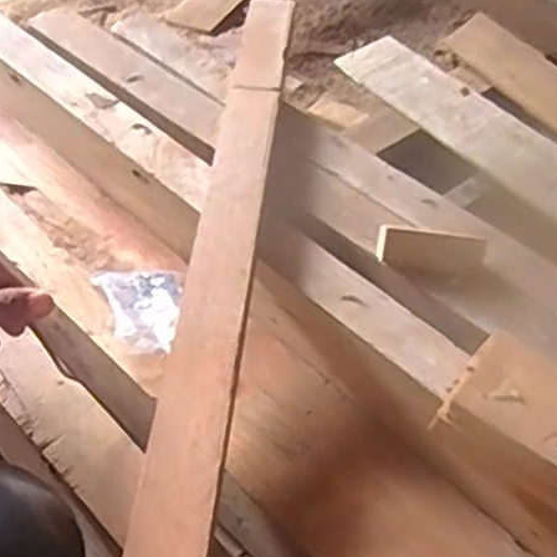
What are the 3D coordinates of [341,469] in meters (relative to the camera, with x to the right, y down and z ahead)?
(0.046, 0.141, 0.580)

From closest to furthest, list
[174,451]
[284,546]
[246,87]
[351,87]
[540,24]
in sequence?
[174,451] < [284,546] < [246,87] < [540,24] < [351,87]

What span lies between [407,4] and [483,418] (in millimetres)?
1384

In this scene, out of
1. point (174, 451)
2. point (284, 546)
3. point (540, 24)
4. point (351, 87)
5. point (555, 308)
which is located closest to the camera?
point (174, 451)

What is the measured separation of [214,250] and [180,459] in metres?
0.179

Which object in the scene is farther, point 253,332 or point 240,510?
point 253,332

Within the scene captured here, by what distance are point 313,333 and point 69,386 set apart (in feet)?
0.632

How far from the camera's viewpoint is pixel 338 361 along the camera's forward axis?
624 millimetres

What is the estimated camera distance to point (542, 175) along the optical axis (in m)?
0.947

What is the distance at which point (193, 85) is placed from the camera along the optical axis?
81.0 centimetres

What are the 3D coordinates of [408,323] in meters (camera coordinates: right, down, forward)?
(0.102, 0.036, 0.618)

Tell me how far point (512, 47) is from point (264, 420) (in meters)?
0.764

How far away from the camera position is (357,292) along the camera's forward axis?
2.058 ft

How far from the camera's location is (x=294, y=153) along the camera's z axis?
0.717 m

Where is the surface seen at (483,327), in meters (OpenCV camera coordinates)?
(0.159, 0.038, 0.613)

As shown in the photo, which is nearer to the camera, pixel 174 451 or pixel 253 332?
pixel 174 451

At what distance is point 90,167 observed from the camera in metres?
0.803

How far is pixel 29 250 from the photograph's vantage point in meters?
0.705

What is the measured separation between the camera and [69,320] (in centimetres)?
65.2

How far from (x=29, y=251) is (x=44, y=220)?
65mm

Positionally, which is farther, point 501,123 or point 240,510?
point 501,123

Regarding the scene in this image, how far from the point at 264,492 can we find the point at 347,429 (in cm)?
9.3

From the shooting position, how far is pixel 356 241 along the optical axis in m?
0.669
